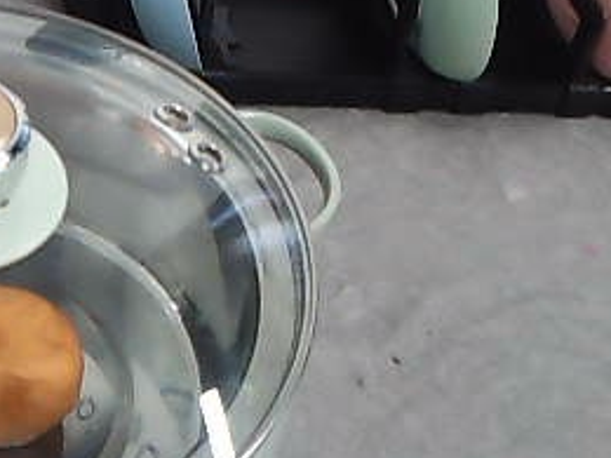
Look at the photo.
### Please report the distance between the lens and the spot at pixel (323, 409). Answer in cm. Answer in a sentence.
I'd estimate 51.0cm.

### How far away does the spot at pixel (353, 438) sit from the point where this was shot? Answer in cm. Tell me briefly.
50.3cm from the camera.

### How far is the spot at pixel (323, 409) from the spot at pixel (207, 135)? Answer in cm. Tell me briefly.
Approximately 15.9cm.

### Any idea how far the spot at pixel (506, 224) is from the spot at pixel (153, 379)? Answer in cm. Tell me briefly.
About 25.8cm, straight-line.

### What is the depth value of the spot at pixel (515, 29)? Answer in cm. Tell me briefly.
74.0cm from the camera.

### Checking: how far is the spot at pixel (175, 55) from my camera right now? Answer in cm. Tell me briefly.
Somewhere near 55.7cm.

